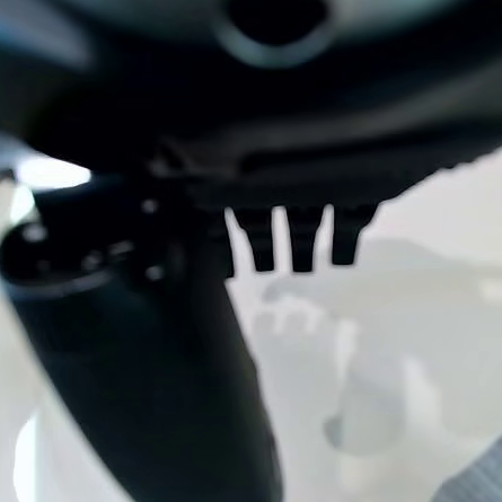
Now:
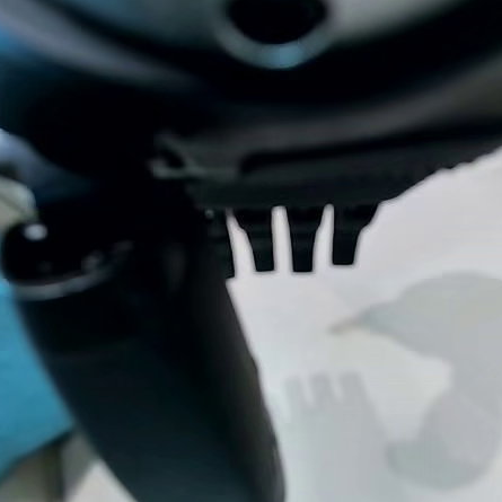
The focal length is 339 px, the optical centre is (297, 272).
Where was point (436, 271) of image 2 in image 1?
hidden
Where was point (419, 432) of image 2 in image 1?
hidden
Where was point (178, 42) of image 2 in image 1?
on the gripper
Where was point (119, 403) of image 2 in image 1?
on the gripper
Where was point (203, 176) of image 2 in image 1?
on the gripper
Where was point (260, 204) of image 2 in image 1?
on the gripper
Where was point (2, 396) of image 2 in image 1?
out of view
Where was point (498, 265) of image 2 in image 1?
hidden
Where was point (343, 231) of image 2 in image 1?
on the gripper
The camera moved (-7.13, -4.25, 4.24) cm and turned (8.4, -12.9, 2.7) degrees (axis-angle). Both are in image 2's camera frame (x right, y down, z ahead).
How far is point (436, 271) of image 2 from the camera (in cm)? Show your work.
In image 1: hidden, so can't triangulate
Depth: about 26.7 cm
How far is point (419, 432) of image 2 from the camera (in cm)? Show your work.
In image 1: hidden, so can't triangulate
Depth: about 22.3 cm
